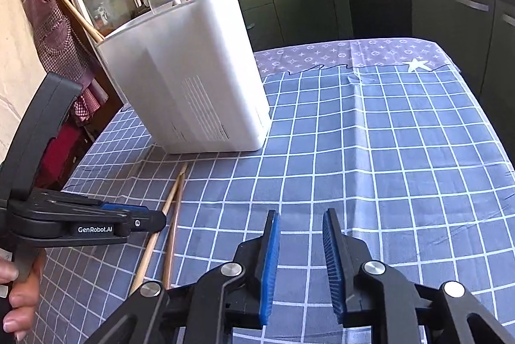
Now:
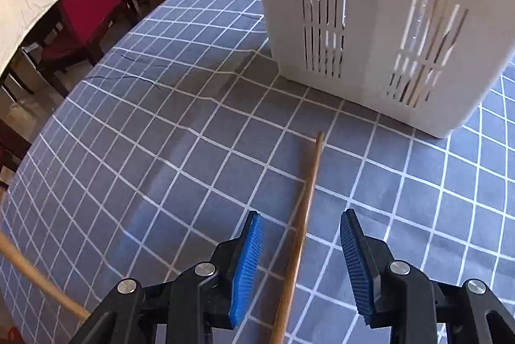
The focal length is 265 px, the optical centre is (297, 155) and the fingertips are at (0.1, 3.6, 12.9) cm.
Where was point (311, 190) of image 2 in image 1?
[178, 205]
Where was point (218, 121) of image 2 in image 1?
[136, 187]
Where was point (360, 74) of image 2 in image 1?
[193, 135]
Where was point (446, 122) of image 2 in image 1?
[247, 140]
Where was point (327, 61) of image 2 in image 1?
[179, 135]
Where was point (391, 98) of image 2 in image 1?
[214, 140]
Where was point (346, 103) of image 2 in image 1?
[200, 154]
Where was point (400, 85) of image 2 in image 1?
[210, 130]
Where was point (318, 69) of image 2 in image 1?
[178, 141]
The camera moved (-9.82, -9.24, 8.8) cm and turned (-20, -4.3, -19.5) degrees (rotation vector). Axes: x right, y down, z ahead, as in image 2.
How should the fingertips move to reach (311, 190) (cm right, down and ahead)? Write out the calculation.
Match in image 1: (178, 205)
Lens distortion: large, but it mostly cancels out here
Corrected for the turn = (178, 205) rotated by (20, 4.3, 19.5) degrees = (205, 74)
Disparity in y = 74 - 190 = -116 px
Pixels from centre = 74 - 155 = -81 px
Depth = (focal length * move down - pixels from centre * move ahead) / disparity = (265 * (-9.24) - (-81) * 8.8) / (-116) = (-2448.6 - (-712.8)) / (-116) = -1735.8 / (-116) = 15.0 cm
Right of the camera = (x - centre x) * depth / focal length = (311 - 297) * 15.0 / 265 = 0.8 cm
Down from the camera = (y - centre y) * depth / focal length = (190 - 155) * 15.0 / 265 = 2.0 cm
From the fingertips = (right, down, depth) - fingertips = (0.8, 2.0, 15.0) - (0.1, 3.6, 12.9) = (0.7, -1.6, 2.1) cm
Would the fingertips close on that exact spot? no
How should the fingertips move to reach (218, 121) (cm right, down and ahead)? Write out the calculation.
Match in image 1: (136, 187)
Lens distortion: large, but it mostly cancels out here
Corrected for the turn = (136, 187) rotated by (20, 4.3, 19.5) degrees = (169, 42)
Disparity in y = 42 - 121 = -79 px
Pixels from centre = 42 - 155 = -113 px
Depth = (focal length * move down - pixels from centre * move ahead) / disparity = (265 * (-9.24) - (-113) * 8.8) / (-79) = (-2448.6 - (-994.4)) / (-79) = -1454.2 / (-79) = 18.4 cm
Right of the camera ~ -5.8 cm
Down from the camera ~ -2.5 cm
From the fingertips = (right, down, depth) - fingertips = (-5.8, -2.5, 18.4) - (0.1, 3.6, 12.9) = (-5.9, -6.1, 5.5) cm
Would the fingertips close on that exact spot? no
